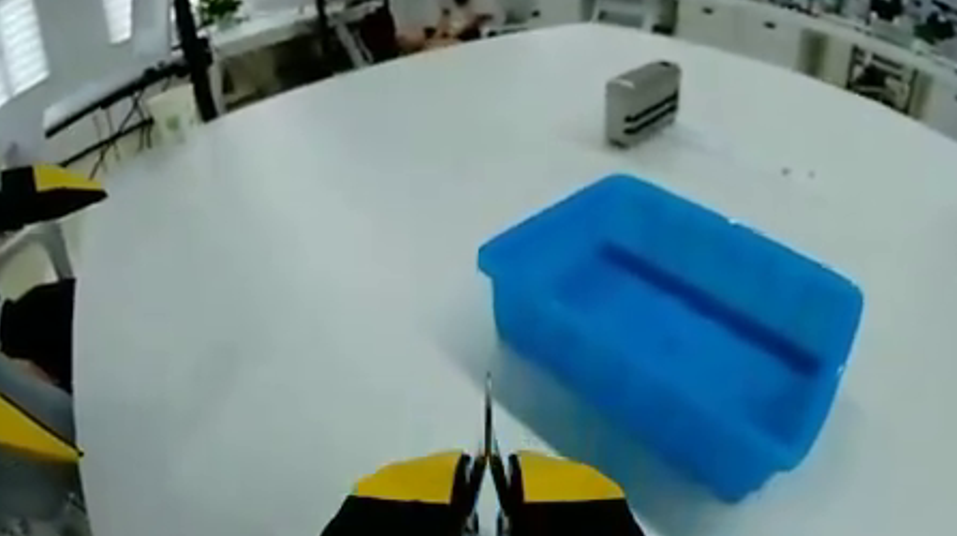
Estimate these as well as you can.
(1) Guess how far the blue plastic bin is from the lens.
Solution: Approx. 0.222 m
